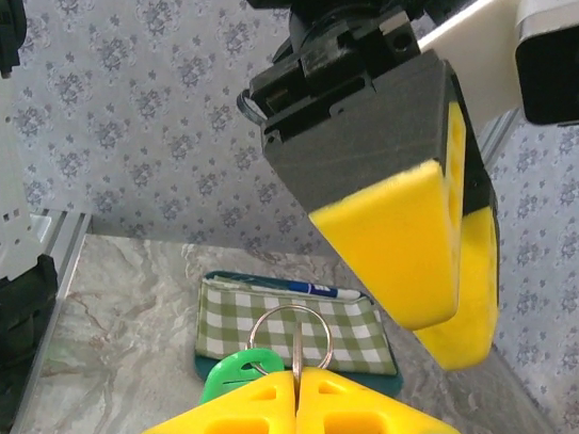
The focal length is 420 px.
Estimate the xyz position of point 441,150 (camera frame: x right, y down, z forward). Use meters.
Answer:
(0.037, -0.016, 0.100)

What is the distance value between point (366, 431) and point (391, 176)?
0.06 m

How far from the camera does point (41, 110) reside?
2.121 ft

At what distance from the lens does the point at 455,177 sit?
0.369 ft

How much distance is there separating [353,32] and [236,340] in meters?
0.52

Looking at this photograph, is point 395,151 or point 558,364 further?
point 558,364

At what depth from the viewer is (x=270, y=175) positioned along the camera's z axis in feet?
2.59

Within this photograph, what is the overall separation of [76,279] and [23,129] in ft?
0.84

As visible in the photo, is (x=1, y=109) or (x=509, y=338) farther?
(x=509, y=338)

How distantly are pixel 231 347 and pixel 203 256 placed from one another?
0.710 feet

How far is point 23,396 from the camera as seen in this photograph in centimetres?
45.4

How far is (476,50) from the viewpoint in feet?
0.49

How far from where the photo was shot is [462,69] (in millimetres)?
153

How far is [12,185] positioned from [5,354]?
206 millimetres

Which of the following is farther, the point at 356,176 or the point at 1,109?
the point at 1,109

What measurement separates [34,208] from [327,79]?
2.456 ft

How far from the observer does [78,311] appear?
0.57 m

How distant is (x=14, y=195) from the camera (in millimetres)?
384

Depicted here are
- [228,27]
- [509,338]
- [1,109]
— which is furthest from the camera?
[509,338]

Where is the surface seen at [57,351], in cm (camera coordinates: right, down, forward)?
(-29.1, 16.8, 51.1)

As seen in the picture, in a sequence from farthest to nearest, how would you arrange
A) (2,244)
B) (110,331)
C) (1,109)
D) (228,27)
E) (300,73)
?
(228,27), (110,331), (2,244), (1,109), (300,73)

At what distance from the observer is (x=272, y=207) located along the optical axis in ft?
2.73

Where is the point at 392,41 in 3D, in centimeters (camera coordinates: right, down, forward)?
(3.4, -5.7, 13.7)
